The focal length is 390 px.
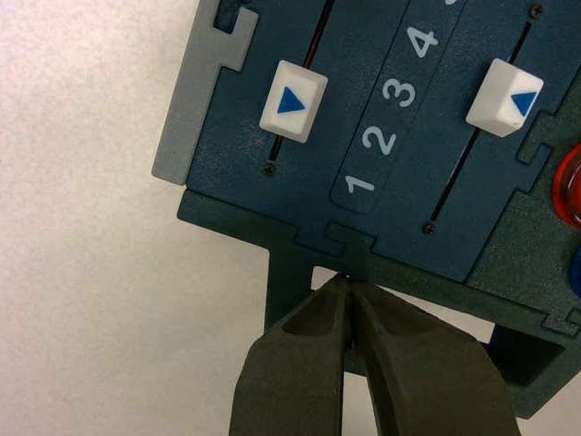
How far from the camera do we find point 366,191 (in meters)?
0.12

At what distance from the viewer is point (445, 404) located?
68mm

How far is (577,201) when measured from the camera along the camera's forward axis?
119 millimetres

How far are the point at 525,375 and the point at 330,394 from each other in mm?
125

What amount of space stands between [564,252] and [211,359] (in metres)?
0.15

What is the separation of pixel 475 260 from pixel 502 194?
2.4 centimetres

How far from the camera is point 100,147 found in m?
0.14

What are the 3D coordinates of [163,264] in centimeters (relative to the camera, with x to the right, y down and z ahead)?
(-5.0, 1.9, 16.1)

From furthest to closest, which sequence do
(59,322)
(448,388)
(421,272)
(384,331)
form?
1. (59,322)
2. (421,272)
3. (384,331)
4. (448,388)

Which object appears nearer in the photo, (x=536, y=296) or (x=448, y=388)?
(x=448, y=388)

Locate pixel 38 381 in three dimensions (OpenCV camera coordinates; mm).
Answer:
(-106, 70, 174)

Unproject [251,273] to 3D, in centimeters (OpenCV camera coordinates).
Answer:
(-1.6, 2.4, 17.0)

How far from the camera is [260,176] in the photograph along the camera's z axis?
0.393 feet

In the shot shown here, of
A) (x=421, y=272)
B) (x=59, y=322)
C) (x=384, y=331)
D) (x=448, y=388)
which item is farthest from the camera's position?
(x=59, y=322)

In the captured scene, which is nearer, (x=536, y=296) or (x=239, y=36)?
(x=239, y=36)

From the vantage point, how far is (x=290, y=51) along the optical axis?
0.11 metres

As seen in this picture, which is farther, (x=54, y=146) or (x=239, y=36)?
(x=54, y=146)

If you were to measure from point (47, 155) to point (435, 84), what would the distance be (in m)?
0.13

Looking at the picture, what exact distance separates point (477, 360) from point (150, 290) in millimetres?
129

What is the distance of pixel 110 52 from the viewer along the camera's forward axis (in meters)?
0.13

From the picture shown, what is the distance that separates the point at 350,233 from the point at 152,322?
0.10 meters

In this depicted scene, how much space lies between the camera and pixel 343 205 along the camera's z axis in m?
0.12

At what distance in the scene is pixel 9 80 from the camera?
0.14 metres
